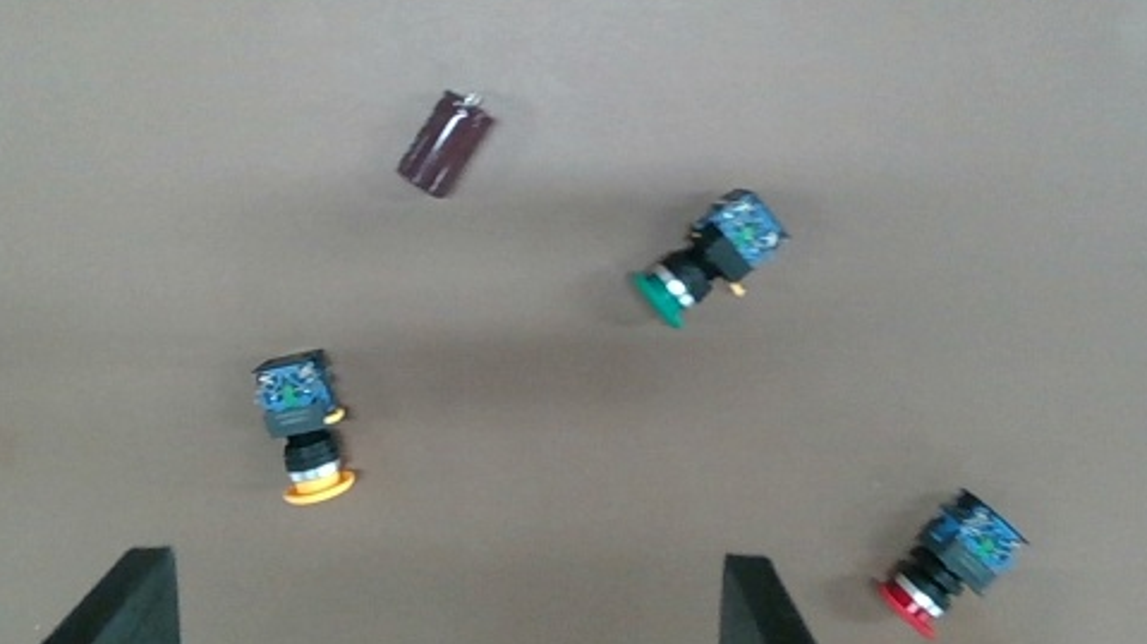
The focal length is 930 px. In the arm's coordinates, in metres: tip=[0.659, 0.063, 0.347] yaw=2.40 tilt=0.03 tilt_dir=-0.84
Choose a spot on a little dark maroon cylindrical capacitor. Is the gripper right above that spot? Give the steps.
Little dark maroon cylindrical capacitor: pixel (434, 161)
Spot straight below the gripper: (513, 272)
Error right in the image: about -0.039 m
Error up in the image: about 0.062 m
Image right, in the arm's axes = (cos(yaw), sin(yaw)) = (cos(2.40), sin(2.40)) = (-0.737, 0.675)
Image up, in the arm's axes = (-sin(yaw), cos(yaw)) = (-0.675, -0.737)
Move = error right * image right + error up * image up = -0.039 * (-0.737, 0.675) + 0.062 * (-0.675, -0.737) = (-0.013, -0.072) m
Goal = tip + move = (0.659, 0.063) + (-0.013, -0.072) = (0.646, -0.009) m
Length of the move = sqrt((-0.013)^2 + (-0.072)^2) = 0.073 m
Lined up (within 0.02 m)? 0.073 >= 0.02, so no
